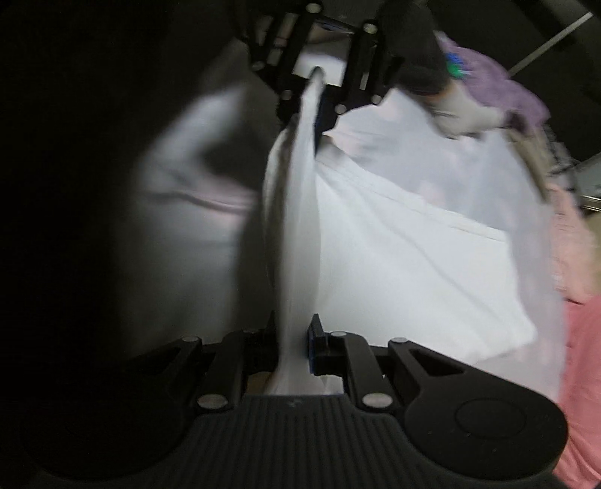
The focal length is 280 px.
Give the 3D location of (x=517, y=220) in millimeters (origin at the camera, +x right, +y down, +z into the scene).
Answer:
(479, -78, 490)

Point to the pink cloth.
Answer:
(582, 357)

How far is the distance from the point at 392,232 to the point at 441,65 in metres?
0.321

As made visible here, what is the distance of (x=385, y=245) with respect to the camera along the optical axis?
10.83 inches

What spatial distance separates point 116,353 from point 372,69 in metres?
0.260

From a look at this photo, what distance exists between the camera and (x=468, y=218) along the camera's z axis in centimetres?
36.7

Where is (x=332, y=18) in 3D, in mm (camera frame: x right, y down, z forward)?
(20, -150, 132)

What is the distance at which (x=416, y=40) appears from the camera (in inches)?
5.68

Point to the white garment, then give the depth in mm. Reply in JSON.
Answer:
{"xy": [413, 245], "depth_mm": 292}

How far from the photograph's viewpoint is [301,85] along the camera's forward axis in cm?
17.2

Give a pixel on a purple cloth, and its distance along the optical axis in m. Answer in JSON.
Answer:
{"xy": [500, 79], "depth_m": 0.571}

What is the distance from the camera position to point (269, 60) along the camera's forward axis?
5.99 inches

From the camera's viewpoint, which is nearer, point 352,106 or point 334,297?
point 352,106

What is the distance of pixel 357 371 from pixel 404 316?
0.209m

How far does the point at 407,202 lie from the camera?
30.6 centimetres

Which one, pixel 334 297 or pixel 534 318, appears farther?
pixel 534 318

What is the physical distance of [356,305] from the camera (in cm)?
24.0

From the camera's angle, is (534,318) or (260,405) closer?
(260,405)

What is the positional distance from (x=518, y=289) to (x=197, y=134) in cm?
55.1

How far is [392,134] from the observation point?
34.1cm
